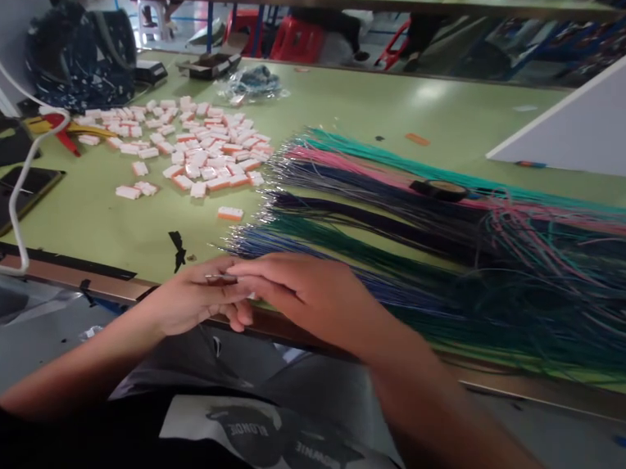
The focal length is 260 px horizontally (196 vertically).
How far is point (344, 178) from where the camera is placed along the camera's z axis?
45.1cm

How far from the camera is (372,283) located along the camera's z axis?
341 mm

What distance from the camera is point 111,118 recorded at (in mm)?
402

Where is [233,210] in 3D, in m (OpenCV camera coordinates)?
(-0.101, -0.043, 0.341)

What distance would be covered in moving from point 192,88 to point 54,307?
750 mm

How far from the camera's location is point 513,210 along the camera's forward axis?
42.7 cm

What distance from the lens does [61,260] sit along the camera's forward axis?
0.217 meters

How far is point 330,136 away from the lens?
543mm

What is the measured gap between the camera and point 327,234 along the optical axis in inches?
14.39

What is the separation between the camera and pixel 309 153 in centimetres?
47.5

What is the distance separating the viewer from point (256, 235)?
0.329 meters

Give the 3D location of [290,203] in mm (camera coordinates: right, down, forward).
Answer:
(-32, -57, 386)

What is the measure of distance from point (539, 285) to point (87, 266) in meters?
0.472

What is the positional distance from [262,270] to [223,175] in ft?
0.872

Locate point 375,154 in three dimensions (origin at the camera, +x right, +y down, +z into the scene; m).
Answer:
(0.092, -0.178, 0.530)

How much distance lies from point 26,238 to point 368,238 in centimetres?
43.6

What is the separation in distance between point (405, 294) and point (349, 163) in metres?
0.279
